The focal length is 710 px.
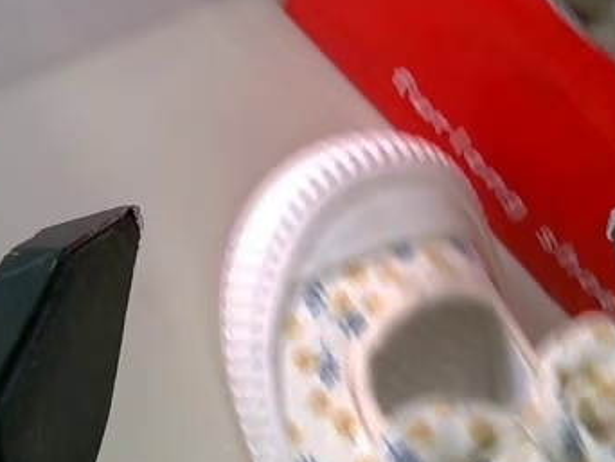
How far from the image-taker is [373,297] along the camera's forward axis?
0.630 feet

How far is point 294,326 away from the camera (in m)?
0.196

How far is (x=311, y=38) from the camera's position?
0.245 m

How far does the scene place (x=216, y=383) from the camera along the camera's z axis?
192 millimetres

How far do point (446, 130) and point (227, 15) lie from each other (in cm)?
8.3

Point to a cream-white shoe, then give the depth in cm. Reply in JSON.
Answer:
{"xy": [439, 412], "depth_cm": 14.6}

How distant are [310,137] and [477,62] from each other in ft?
0.189

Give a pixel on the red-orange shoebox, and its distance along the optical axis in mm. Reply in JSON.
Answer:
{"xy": [500, 151], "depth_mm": 222}

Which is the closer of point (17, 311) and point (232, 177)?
point (17, 311)

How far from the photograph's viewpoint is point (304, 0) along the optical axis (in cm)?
23.7

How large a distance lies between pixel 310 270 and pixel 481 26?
8.4 centimetres

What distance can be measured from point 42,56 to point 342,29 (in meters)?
0.095

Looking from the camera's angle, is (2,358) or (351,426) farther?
(351,426)

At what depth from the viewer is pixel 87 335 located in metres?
0.081

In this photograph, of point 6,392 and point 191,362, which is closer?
point 6,392

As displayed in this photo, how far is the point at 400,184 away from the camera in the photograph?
21.1 cm

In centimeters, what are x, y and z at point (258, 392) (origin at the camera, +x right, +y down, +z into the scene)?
(-1.3, 4.3, 19.0)

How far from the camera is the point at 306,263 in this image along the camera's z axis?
201 millimetres

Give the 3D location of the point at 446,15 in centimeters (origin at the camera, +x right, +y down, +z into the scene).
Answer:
(4.0, -6.3, 20.2)
